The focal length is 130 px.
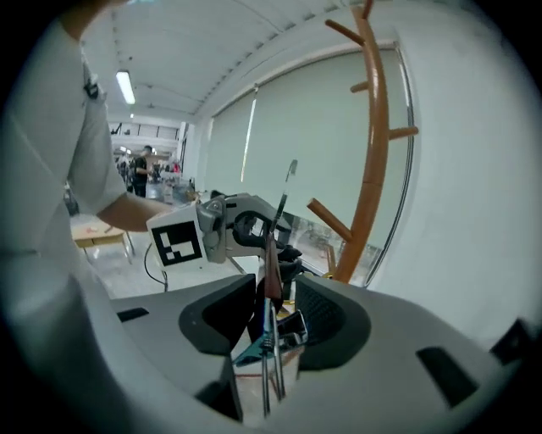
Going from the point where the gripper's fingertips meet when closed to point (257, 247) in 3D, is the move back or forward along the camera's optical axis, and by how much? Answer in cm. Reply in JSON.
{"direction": "forward", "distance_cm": 9.8}

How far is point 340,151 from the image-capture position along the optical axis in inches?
33.30

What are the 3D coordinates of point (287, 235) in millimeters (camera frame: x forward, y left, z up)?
(1431, -163, -253)

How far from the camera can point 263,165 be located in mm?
1421

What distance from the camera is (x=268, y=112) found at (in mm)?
1314

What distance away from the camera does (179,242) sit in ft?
0.443

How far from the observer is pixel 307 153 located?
103.2cm

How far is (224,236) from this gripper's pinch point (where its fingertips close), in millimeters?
102

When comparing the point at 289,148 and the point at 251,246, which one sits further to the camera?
the point at 289,148

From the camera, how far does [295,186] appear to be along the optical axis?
1.149 meters

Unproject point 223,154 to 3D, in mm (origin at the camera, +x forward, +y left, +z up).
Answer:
(2132, 899, 1066)

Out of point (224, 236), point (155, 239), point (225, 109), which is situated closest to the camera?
point (155, 239)

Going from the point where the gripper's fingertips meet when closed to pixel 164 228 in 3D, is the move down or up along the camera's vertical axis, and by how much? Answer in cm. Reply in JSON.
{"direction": "up", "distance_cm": 3.5}

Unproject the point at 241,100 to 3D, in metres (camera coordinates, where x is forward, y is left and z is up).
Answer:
(1.691, 0.525, 1.878)

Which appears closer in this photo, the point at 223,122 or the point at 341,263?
the point at 341,263

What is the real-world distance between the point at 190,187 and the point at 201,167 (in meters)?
0.572

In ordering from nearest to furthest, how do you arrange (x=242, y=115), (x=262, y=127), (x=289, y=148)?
(x=289, y=148), (x=262, y=127), (x=242, y=115)

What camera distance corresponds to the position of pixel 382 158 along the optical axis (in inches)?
5.63

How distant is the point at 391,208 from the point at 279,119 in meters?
1.338

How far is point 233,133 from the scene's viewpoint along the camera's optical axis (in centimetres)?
188.7

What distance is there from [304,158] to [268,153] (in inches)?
18.67

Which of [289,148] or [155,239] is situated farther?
[289,148]

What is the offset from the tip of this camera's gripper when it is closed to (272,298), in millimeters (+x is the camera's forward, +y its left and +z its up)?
(-12, -6, -18)

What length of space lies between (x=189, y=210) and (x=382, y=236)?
1014 millimetres

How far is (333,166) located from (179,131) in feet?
24.766

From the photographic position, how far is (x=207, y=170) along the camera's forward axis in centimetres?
272.4

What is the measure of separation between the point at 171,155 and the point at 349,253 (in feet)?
25.700
